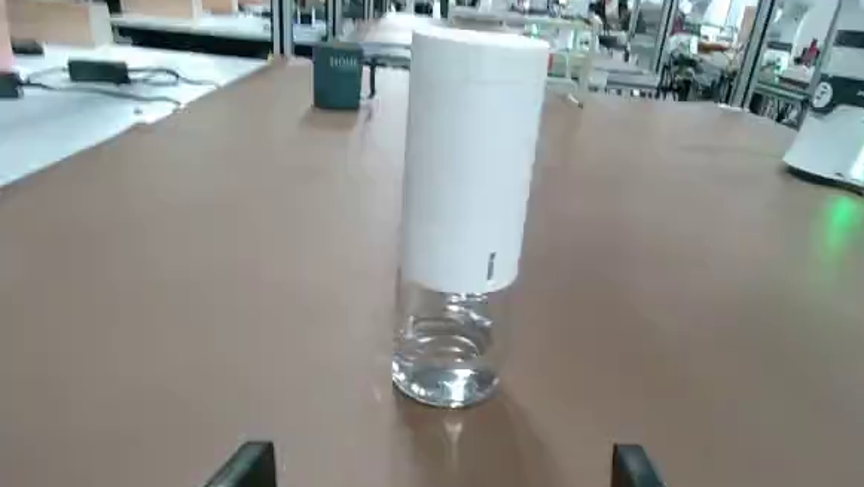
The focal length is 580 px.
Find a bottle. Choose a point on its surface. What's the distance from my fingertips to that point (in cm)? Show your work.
Where the fingertips would meet: pixel (447, 451), depth ≈ 15.6 cm
Bottle: pixel (478, 84), depth ≈ 23.3 cm
Forward = object depth - fingertip depth = 23.3 - 15.6 = 7.7 cm
Right of the fingertips ≈ 0.8 cm
Down from the fingertips ≈ -12.3 cm
Distance = √(forward² + right² + down²) = √(7.7² + 0.8² + (-12.3)²) = 14.5 cm
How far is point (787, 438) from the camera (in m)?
0.308
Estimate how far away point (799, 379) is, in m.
0.361
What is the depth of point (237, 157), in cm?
65.4
